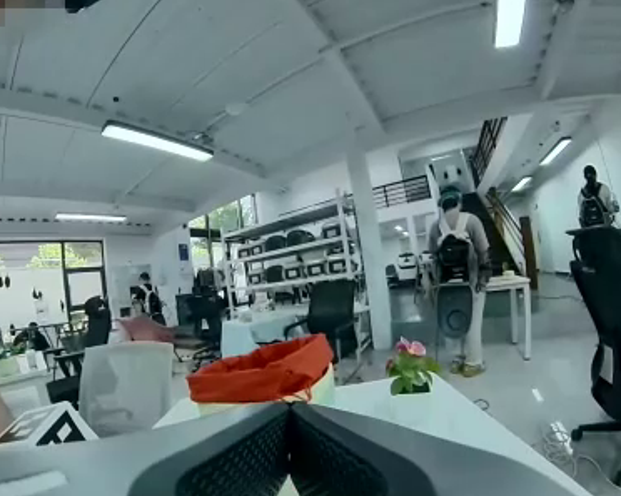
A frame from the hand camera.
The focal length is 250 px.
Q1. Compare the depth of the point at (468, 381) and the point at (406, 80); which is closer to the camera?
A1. the point at (468, 381)

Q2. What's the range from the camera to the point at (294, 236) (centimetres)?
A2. 334 cm

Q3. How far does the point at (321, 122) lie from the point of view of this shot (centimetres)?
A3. 308 cm

